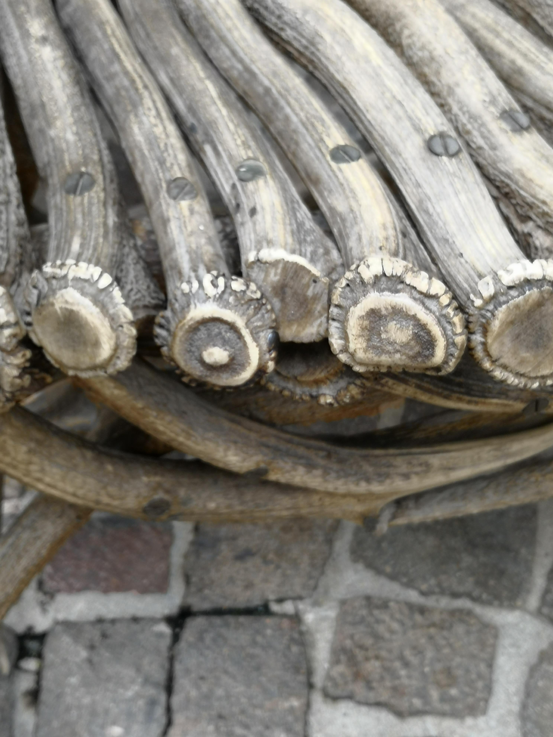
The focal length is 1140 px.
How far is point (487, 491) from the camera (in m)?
0.660
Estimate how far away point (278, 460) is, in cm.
57.6
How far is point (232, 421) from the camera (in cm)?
56.5
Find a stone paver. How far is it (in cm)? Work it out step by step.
Position in the image: (457, 556)
Endpoints: (351, 553), (532, 557)
Span in the image = sqrt((532 - 351)**2 + (557 - 553)**2) = 181 px
Physical span ~ 12.0 cm
Depth = focal length * physical span / span in the image = 1140 * 12.0 / 181 = 75.6 cm
